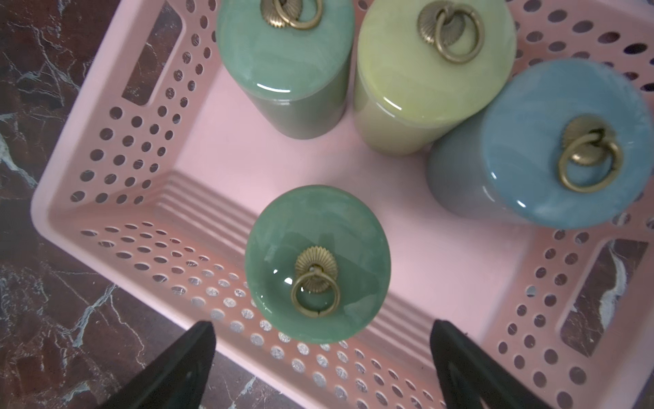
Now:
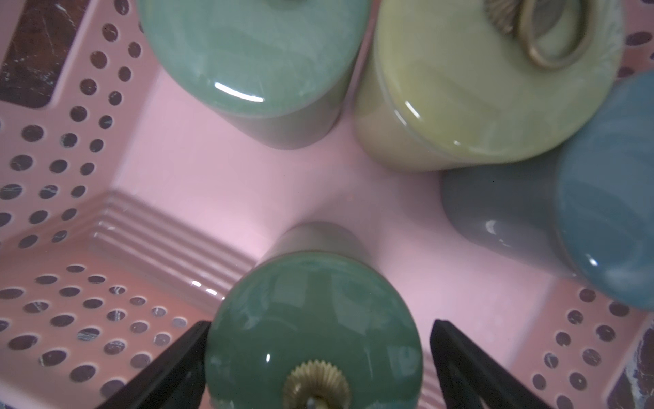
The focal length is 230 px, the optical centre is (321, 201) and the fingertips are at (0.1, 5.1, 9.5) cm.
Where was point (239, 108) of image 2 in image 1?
[272, 95]
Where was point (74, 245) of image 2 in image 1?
[146, 209]
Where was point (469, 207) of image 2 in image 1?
[444, 181]
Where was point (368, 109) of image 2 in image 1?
[361, 106]
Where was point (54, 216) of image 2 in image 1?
[138, 183]
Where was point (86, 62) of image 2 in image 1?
[171, 76]
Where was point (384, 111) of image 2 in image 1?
[370, 104]
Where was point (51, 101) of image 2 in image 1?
[149, 101]
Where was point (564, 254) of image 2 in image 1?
[503, 200]
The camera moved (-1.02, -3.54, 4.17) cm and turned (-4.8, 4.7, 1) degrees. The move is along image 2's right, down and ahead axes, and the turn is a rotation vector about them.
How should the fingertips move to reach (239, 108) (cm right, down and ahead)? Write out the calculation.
Match in image 1: (272, 95)
Lens distortion: small, but non-square pixels can throw off triangulation
Estimated depth ≈ 7.9 cm
Right of the camera ≈ -2.8 cm
Down from the camera ≈ -3.0 cm
Offset = (right, down, depth) - fingertips = (-2.8, -3.0, 7.9) - (0.1, 5.1, 9.5) = (-2.9, -8.1, -1.6) cm
Between the fingers? no
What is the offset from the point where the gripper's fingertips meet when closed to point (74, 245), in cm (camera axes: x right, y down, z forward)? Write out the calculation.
Match in image 1: (146, 209)
Lens distortion: small
Corrected for the turn = (146, 209) rotated by (4.8, -4.7, -1) degrees = (114, 193)
Parallax in y = 193 - 245 = -52 px
Pixels from centre = 193 - 201 = -8 px
Depth = (focal length * move down - pixels from centre * move ahead) / parallax = (230 * (-3.54) - (-8) * 4.17) / (-52) = (-814.2 - (-33.36)) / (-52) = -780.84 / (-52) = 15.0 cm
Right of the camera ≈ -16.2 cm
Down from the camera ≈ 2.7 cm
Offset = (right, down, depth) - fingertips = (-16.2, 2.7, 15.0) - (0.1, 5.1, 9.5) = (-16.3, -2.4, 5.5) cm
Between the fingers? no
